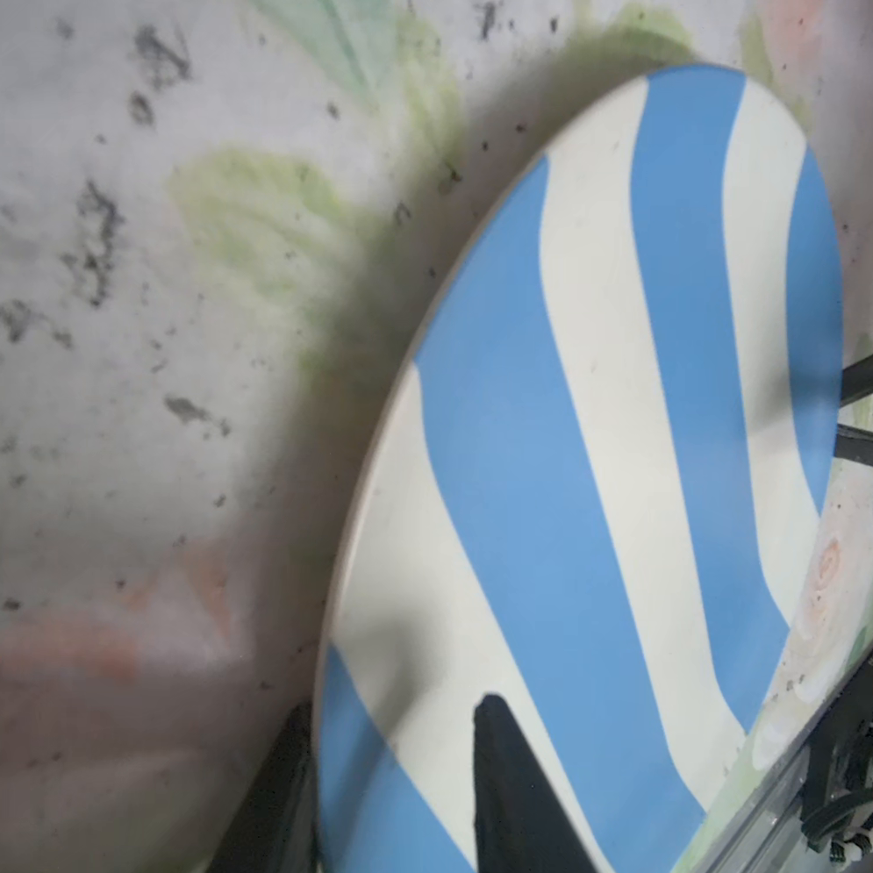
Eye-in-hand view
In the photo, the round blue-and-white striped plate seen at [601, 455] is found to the right of the gripper.
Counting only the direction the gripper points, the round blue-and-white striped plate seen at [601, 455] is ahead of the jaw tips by 4 centimetres.
